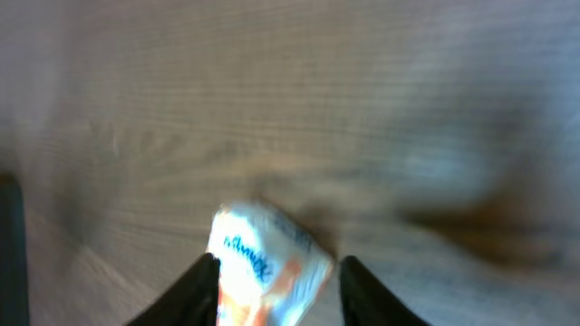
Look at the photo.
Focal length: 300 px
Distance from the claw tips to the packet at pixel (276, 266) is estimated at 26 millimeters.
